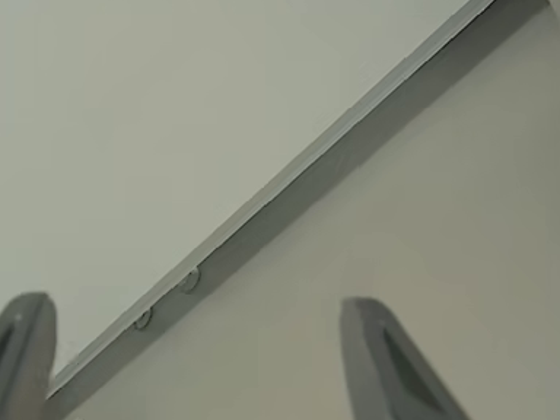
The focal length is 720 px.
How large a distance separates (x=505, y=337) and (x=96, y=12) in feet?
1.481

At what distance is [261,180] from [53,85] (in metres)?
0.249

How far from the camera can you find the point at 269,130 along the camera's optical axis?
2.512 feet

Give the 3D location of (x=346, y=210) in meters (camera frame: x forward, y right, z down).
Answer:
(0.818, 0.071, 0.002)

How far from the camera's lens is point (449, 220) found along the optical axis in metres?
0.713

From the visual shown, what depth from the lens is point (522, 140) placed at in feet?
2.312

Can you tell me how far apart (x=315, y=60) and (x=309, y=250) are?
0.213 meters

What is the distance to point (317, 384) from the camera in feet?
2.320

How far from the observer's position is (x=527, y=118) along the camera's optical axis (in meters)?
0.718

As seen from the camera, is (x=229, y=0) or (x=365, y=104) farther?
(x=365, y=104)

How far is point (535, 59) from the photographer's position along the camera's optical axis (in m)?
0.753

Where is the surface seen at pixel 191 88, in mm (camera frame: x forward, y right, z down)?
(716, -88, -121)

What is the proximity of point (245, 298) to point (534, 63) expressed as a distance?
15.42 inches

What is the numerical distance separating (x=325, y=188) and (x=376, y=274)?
0.521ft

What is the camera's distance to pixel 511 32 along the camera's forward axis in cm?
79.5

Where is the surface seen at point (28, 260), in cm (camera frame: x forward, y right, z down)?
(78.7, -28.6, 5.7)

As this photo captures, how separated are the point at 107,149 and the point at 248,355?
276 mm

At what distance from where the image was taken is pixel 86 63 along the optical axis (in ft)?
2.210

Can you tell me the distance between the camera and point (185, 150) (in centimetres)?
75.6
